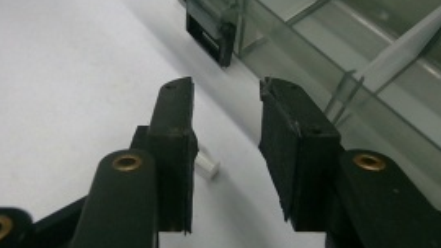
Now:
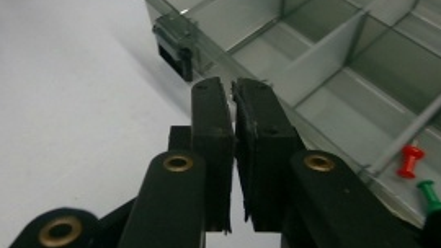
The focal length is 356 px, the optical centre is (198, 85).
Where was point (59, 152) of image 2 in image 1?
[56, 152]
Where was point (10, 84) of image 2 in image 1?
out of view
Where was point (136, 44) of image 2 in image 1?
[155, 17]
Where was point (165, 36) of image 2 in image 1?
[203, 5]
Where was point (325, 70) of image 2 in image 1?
[404, 61]
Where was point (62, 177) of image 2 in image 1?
[60, 185]
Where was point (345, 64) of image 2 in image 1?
[421, 54]
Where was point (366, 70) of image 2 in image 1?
out of view
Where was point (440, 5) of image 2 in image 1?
out of view
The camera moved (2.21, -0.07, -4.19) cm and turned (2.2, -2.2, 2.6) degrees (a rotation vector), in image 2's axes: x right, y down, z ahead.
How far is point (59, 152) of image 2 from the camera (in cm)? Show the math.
Same point in image 1: (56, 152)
Lens distortion: small
Without the rotation = (56, 152) rotated by (-2.2, 2.2, -2.6) degrees = (74, 171)
Shift in y = 171 - 152 = 19 px
Pixels from centre = 171 - 85 = 86 px
Depth = (focal length × move down - pixels from centre × move ahead) / shift = (356 × (-0.07) - 86 × (-4.19)) / 19 = (-24.92 - (-360.34)) / 19 = 335.42 / 19 = 17.7 cm
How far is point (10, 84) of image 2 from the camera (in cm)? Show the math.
Same point in image 1: out of view, so can't triangulate
Estimated depth ≈ 20.7 cm
